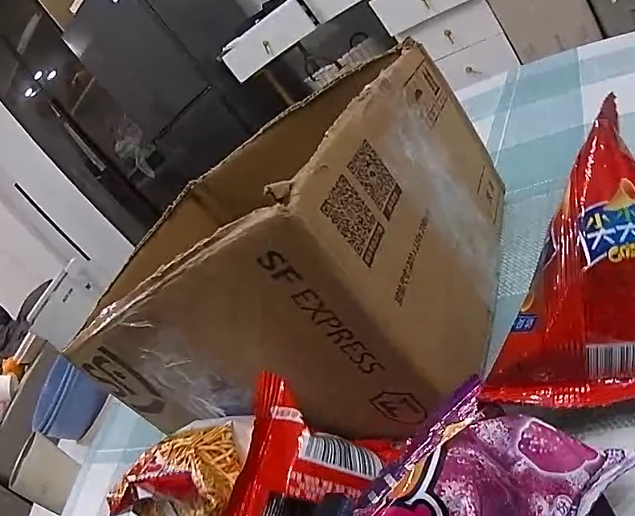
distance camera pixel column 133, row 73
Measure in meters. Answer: Roughly 2.713 m from the viewpoint.
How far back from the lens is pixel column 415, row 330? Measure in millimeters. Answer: 166 mm from the camera.
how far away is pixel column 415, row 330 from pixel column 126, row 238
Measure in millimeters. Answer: About 4076 mm, straight-line.
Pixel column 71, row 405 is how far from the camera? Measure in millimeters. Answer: The depth is 778 mm.
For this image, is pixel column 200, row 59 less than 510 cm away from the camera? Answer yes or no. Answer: yes
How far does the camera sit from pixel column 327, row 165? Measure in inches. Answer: Pixel column 327, row 165 sits about 6.3 in away.
